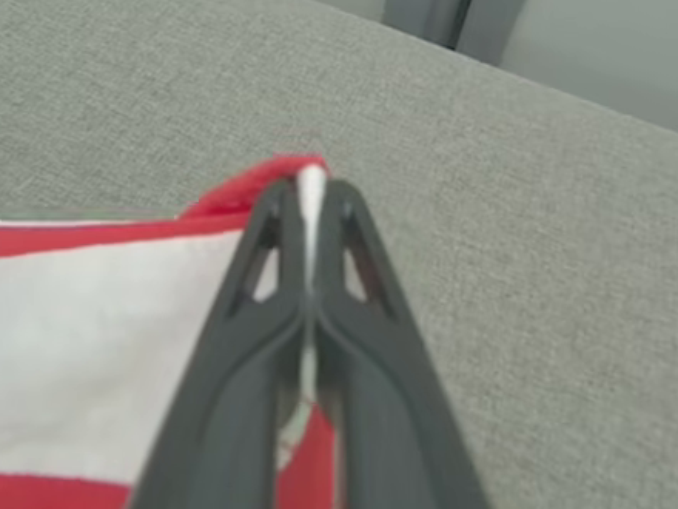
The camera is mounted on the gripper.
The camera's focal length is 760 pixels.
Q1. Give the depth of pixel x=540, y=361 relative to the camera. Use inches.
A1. Around 9.5 inches

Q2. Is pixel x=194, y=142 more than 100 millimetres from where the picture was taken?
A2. Yep

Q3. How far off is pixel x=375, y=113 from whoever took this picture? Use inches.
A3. Around 11.5 inches

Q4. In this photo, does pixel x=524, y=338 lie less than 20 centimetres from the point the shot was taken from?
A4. Nope

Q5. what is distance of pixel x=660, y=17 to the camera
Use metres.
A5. Around 0.536 metres

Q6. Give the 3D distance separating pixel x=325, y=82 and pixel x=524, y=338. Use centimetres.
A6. Around 12.7 centimetres

